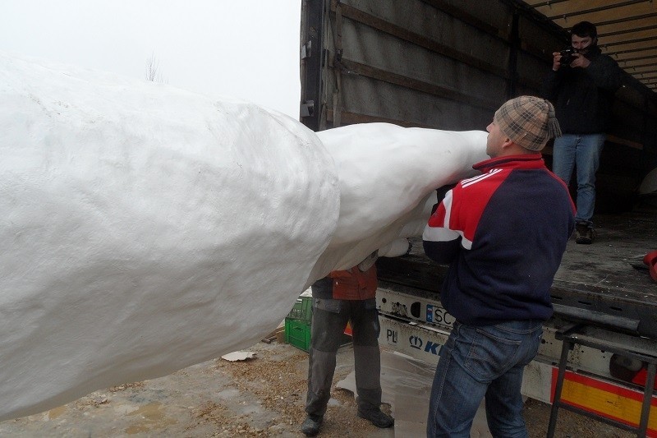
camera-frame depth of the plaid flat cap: 3.00 meters
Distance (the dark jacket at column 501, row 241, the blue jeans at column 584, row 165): 2.03 meters
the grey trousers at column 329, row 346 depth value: 4.35 meters
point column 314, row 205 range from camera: 2.56 meters
